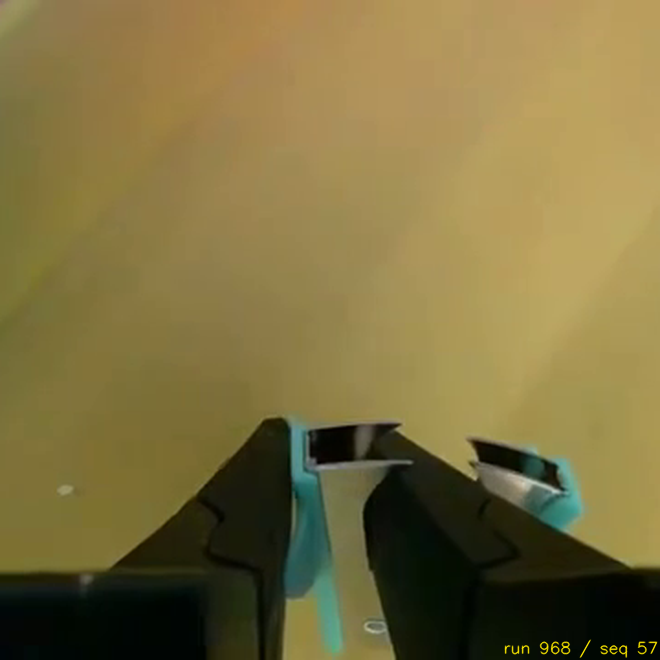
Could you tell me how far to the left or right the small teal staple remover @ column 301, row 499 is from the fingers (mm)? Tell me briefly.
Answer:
About 4 millimetres to the left.
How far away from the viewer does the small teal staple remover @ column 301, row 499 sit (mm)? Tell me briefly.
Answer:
Looks like 89 millimetres.
